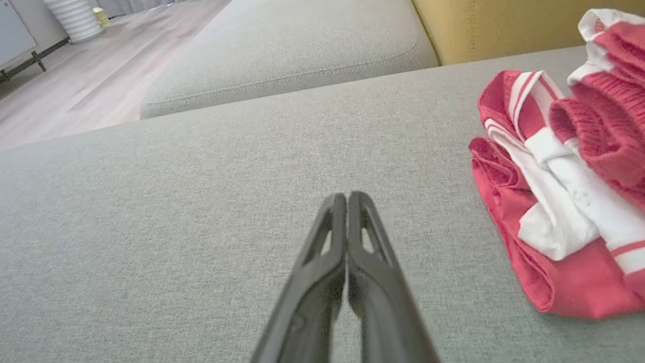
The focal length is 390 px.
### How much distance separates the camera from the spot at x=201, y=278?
approximately 0.268 m

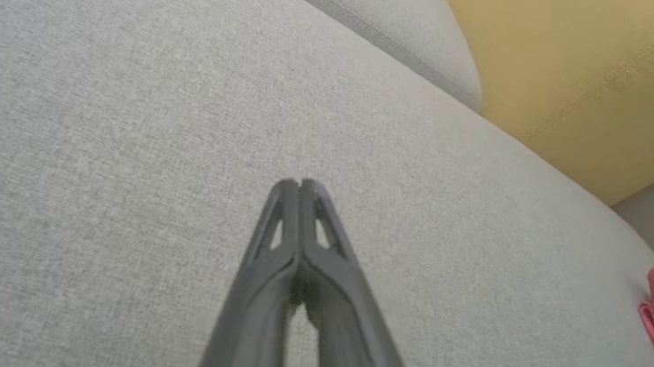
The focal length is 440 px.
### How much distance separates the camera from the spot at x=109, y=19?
approximately 0.231 m

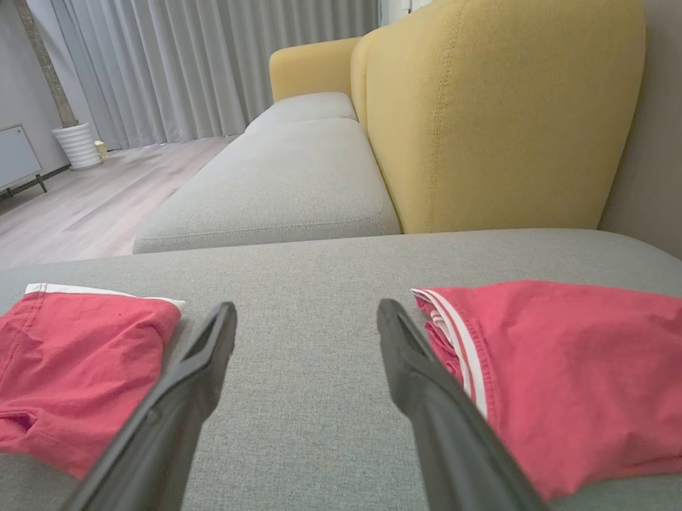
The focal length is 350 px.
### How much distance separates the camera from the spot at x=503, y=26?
approximately 0.495 m

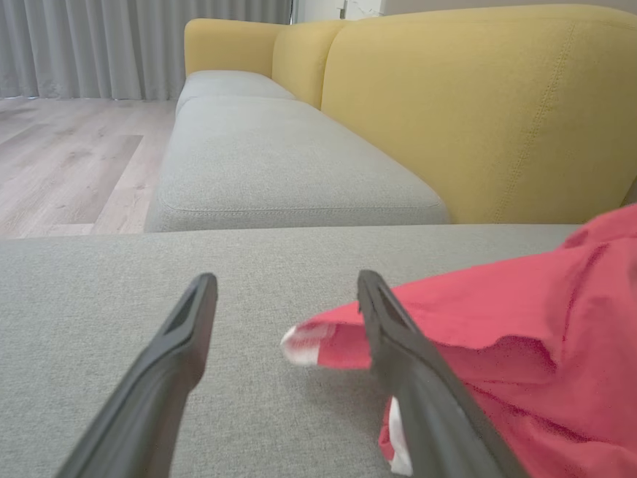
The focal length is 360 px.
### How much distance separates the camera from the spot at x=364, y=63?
approximately 1.165 m

